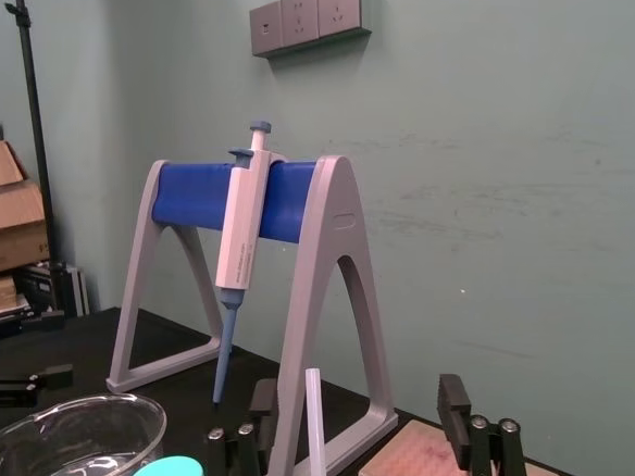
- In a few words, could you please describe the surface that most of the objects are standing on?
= A black tabletop
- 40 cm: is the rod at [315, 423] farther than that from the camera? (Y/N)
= N
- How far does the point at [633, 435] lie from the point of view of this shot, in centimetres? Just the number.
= 55.7
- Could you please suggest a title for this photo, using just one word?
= Pipetting
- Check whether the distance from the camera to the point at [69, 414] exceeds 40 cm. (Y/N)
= N
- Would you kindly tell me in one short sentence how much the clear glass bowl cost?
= I'm afraid I can't tell its price from a photo.
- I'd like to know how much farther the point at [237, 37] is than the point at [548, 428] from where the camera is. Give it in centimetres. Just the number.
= 29.6
